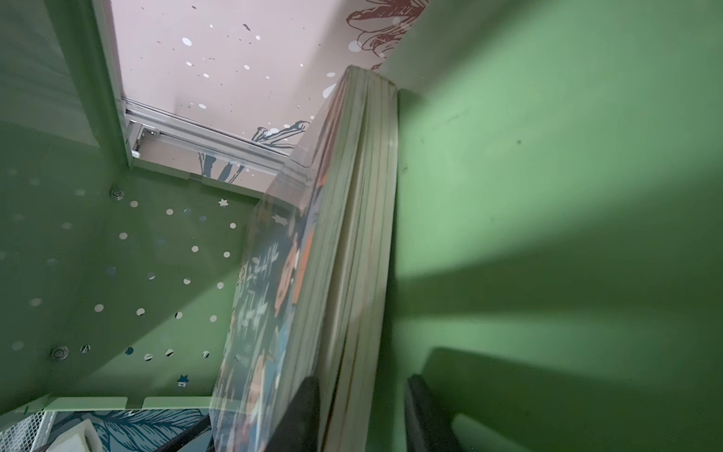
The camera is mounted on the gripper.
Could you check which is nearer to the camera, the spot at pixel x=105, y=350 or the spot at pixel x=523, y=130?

The spot at pixel x=523, y=130.

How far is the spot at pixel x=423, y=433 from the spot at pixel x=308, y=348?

4.2 centimetres.

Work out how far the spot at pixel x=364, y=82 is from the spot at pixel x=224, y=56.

44.7 centimetres.

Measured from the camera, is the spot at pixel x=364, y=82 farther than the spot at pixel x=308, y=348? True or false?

True.

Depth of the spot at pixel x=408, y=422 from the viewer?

8.4 centimetres.

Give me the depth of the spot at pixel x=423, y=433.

7.4 centimetres.

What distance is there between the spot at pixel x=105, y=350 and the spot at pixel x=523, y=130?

33.2 centimetres.

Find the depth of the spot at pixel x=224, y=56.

47.9 centimetres.

